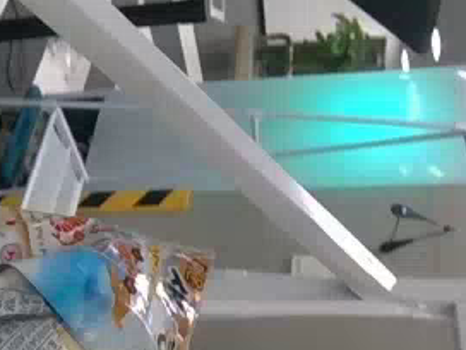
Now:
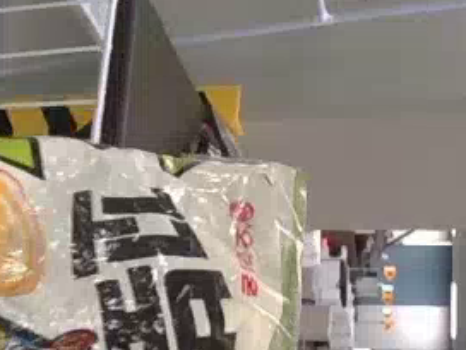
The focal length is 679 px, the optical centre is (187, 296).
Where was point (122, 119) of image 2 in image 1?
out of view
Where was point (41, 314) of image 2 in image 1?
out of view
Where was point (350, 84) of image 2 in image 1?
out of view
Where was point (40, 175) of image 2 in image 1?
out of view
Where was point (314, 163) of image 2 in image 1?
out of view
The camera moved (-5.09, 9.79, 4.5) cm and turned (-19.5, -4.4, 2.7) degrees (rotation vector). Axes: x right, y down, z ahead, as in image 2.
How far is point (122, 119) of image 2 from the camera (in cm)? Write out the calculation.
In image 1: out of view, so can't triangulate
Depth ≈ 111.3 cm
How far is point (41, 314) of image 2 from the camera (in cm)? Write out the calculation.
In image 1: out of view, so can't triangulate
Depth ≈ 22.0 cm
